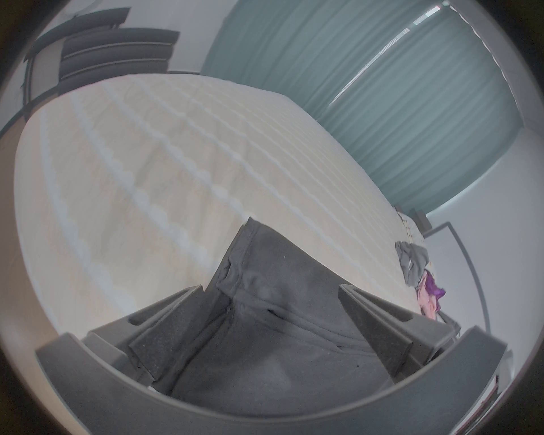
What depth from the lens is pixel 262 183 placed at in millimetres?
237

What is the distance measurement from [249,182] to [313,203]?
0.471 ft

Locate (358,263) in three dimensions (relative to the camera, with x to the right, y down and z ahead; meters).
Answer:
(0.190, 0.099, 0.283)

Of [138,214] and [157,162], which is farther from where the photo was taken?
[157,162]

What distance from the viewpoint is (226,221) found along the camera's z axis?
0.169m

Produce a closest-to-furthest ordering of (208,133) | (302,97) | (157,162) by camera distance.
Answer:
1. (157,162)
2. (208,133)
3. (302,97)

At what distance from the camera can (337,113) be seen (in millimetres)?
1134

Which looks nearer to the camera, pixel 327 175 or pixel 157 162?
pixel 157 162

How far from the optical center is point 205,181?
17.9 cm

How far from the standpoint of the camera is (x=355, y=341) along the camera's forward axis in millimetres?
163

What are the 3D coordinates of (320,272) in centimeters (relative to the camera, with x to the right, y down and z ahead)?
(6.7, 7.4, 18.8)

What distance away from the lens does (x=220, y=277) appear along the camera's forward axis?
11.8 centimetres

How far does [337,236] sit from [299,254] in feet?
0.477

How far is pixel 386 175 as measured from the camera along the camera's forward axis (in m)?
1.271

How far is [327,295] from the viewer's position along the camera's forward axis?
17.4 cm

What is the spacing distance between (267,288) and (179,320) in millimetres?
88

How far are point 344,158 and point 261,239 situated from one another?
862mm

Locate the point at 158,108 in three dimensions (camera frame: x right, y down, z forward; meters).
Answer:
(-0.205, -0.199, 0.185)

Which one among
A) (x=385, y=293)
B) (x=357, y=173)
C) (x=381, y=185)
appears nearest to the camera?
(x=385, y=293)

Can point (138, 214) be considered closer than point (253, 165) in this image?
Yes

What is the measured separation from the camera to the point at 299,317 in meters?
0.137

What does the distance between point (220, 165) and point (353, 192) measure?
0.486 m

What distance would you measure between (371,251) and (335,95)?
143.9cm
